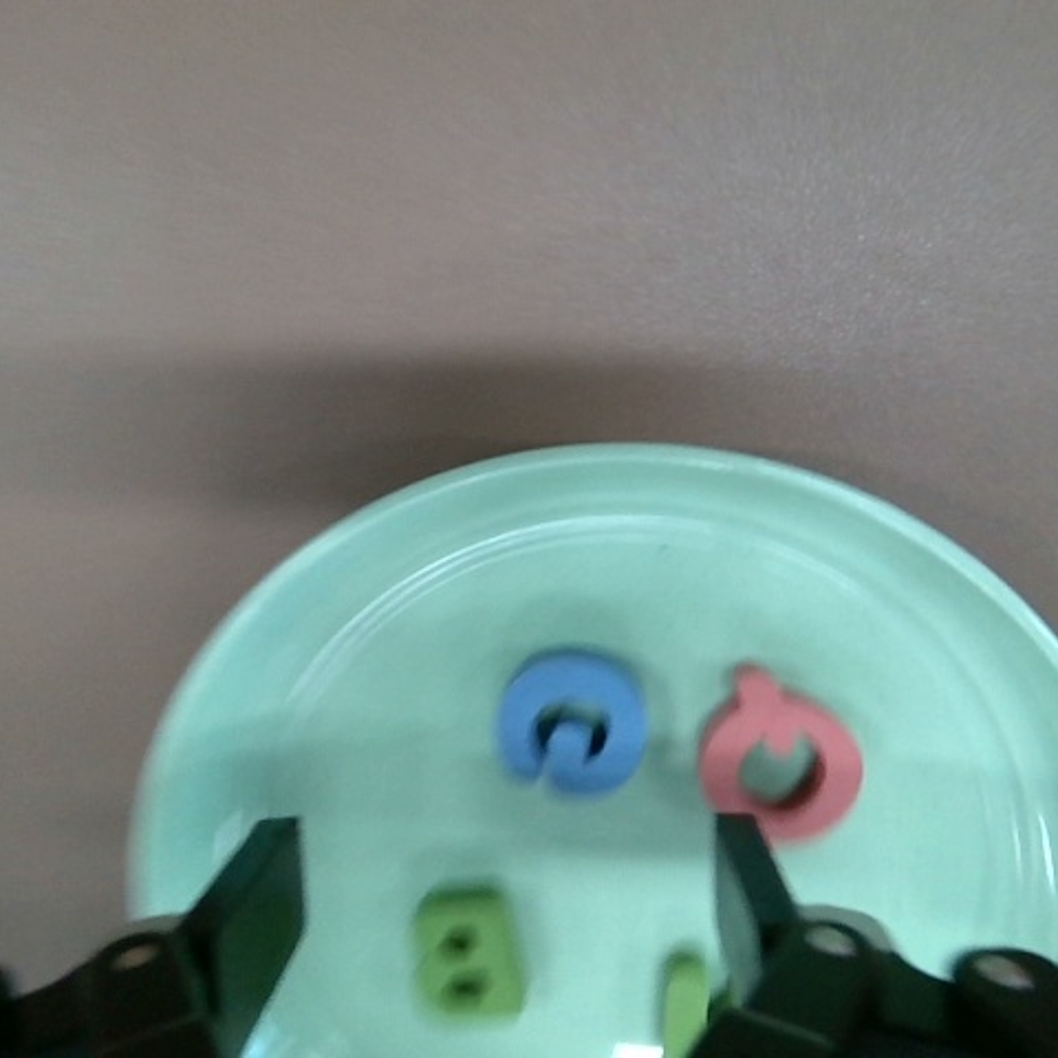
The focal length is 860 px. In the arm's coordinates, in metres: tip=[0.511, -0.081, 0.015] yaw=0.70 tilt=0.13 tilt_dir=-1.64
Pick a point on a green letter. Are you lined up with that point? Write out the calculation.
Green letter: pixel (466, 951)
Going straight down, the gripper lands at: (521, 784)
Offset right in the picture: about -0.012 m
Offset up in the picture: about -0.038 m
Picture right, in the arm's axes = (cos(yaw), sin(yaw)) = (cos(0.70), sin(0.70)) = (0.765, 0.644)
Picture up, in the arm's axes = (-sin(yaw), cos(yaw)) = (-0.644, 0.765)
Move = offset right * picture right + offset up * picture up = -0.012 * (0.765, 0.644) + (-0.038) * (-0.644, 0.765) = (0.015, -0.037) m
Target = tip + move = (0.511, -0.081) + (0.015, -0.037) = (0.526, -0.118) m
Distance to move = sqrt(0.015^2 + (-0.037)^2) = 0.040 m
Lined up (within 0.02 m)? 0.040 >= 0.02, so no
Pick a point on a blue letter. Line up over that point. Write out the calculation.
Blue letter: pixel (565, 721)
Going straight down, the gripper lands at: (521, 784)
Offset right in the picture: about 0.010 m
Offset up in the picture: about 0.015 m
Picture right, in the arm's axes = (cos(yaw), sin(yaw)) = (cos(0.70), sin(0.70)) = (0.765, 0.644)
Picture up, in the arm's axes = (-sin(yaw), cos(yaw)) = (-0.644, 0.765)
Move = offset right * picture right + offset up * picture up = 0.010 * (0.765, 0.644) + 0.015 * (-0.644, 0.765) = (-0.002, 0.018) m
Target = tip + move = (0.511, -0.081) + (-0.002, 0.018) = (0.509, -0.063) m
Distance to move = sqrt((-0.002)^2 + 0.018^2) = 0.018 m
Already lined up (within 0.02 m)? 0.018 < 0.02, so yes
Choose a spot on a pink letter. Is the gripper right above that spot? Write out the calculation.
Pink letter: pixel (785, 754)
Going straight down, the gripper lands at: (521, 784)
Offset right in the picture: about 0.055 m
Offset up in the picture: about 0.010 m
Picture right, in the arm's axes = (cos(yaw), sin(yaw)) = (cos(0.70), sin(0.70)) = (0.765, 0.644)
Picture up, in the arm's axes = (-sin(yaw), cos(yaw)) = (-0.644, 0.765)
Move = offset right * picture right + offset up * picture up = 0.055 * (0.765, 0.644) + 0.010 * (-0.644, 0.765) = (0.036, 0.043) m
Target = tip + move = (0.511, -0.081) + (0.036, 0.043) = (0.547, -0.038) m
Distance to move = sqrt(0.036^2 + 0.043^2) = 0.056 m
Lined up (within 0.02 m)? 0.056 >= 0.02, so no
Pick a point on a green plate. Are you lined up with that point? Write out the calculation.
Green plate: pixel (644, 552)
Going straight down, the gripper lands at: (521, 784)
Offset right in the picture: about 0.026 m
Offset up in the picture: about 0.053 m
Picture right, in the arm's axes = (cos(yaw), sin(yaw)) = (cos(0.70), sin(0.70)) = (0.765, 0.644)
Picture up, in the arm's axes = (-sin(yaw), cos(yaw)) = (-0.644, 0.765)
Move = offset right * picture right + offset up * picture up = 0.026 * (0.765, 0.644) + 0.053 * (-0.644, 0.765) = (-0.014, 0.057) m
Target = tip + move = (0.511, -0.081) + (-0.014, 0.057) = (0.497, -0.024) m
Distance to move = sqrt((-0.014)^2 + 0.057^2) = 0.059 m
Lined up (within 0.02 m)? 0.059 >= 0.02, so no
